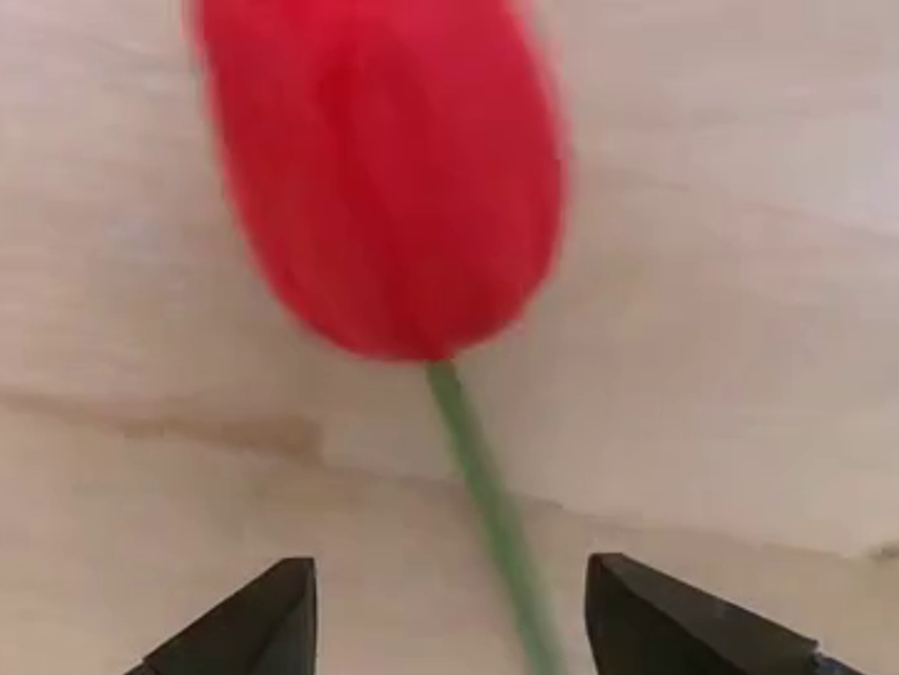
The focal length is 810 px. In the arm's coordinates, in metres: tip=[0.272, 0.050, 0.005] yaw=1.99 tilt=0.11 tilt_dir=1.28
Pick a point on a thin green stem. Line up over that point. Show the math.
Thin green stem: pixel (471, 449)
Going straight down, the gripper lands at: (426, 532)
Gap right in the image ≈ 0.006 m
Gap up in the image ≈ 0.014 m
Image right, in the arm's axes = (cos(yaw), sin(yaw)) = (cos(1.99), sin(1.99)) = (-0.407, 0.913)
Image up, in the arm's axes = (-sin(yaw), cos(yaw)) = (-0.913, -0.407)
Move = gap right × image right + gap up × image up = 0.006 × (-0.407, 0.913) + 0.014 × (-0.913, -0.407) = (-0.015, 0.000) m
New position = tip + move = (0.272, 0.050) + (-0.015, 0.000) = (0.257, 0.050) m
Length of the move = √((-0.015)² + 0.000²) = 0.015 m
Lined up already (within 0.02 m)? 0.015 < 0.02, so yes
